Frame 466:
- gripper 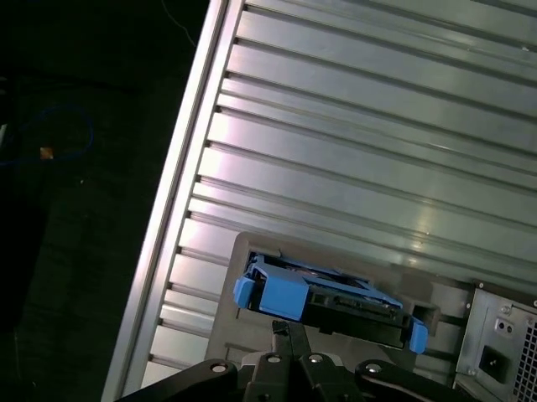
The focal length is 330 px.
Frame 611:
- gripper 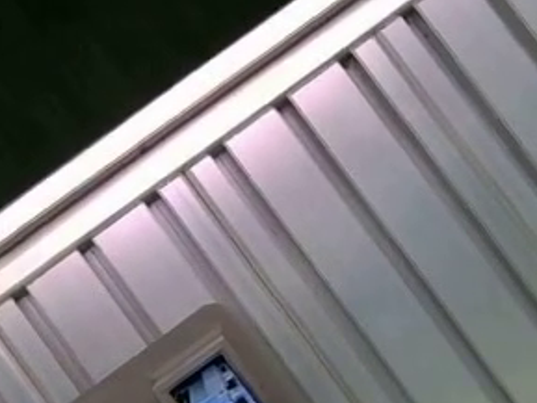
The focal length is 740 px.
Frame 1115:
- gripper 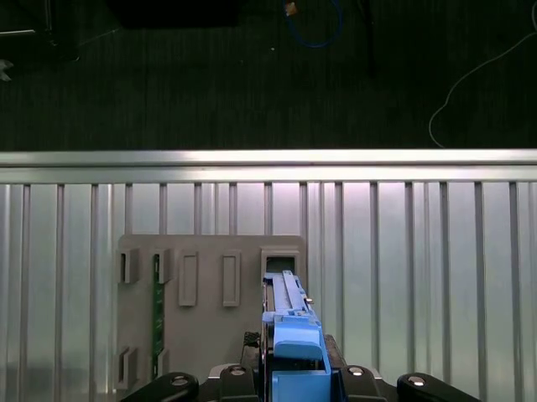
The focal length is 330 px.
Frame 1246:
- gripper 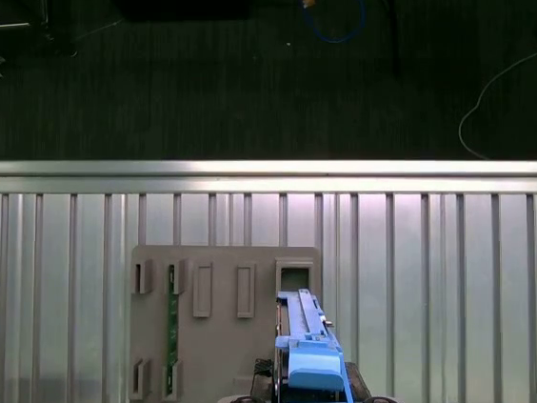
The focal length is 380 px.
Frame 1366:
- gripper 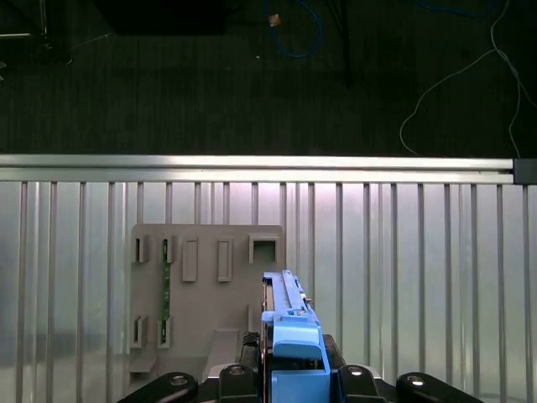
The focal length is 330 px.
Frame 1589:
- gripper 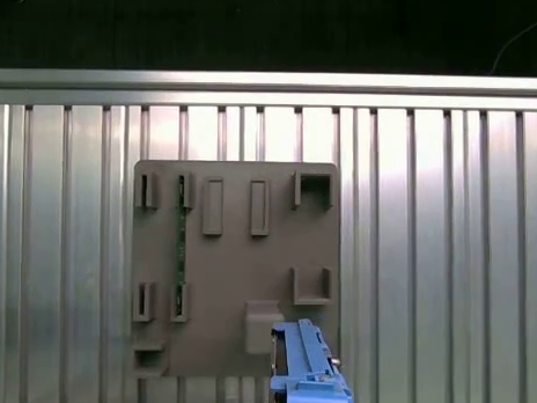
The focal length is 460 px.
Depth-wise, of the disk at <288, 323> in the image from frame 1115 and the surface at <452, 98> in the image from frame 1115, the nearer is the disk at <288, 323> in the image from frame 1115.
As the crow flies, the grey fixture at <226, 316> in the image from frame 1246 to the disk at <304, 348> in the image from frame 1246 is 0.287 meters.
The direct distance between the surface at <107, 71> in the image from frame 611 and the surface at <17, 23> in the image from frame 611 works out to 0.161 meters.
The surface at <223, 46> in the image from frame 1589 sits 1.320 meters from the camera.
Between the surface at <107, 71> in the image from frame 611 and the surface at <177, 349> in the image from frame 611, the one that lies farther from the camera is the surface at <107, 71> in the image from frame 611.
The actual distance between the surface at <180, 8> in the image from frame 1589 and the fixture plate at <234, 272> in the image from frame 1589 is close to 1.088 meters.
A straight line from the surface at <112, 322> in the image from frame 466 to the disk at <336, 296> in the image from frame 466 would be 1.164 meters long.
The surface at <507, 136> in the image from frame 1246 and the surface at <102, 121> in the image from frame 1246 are 1.342 meters apart.
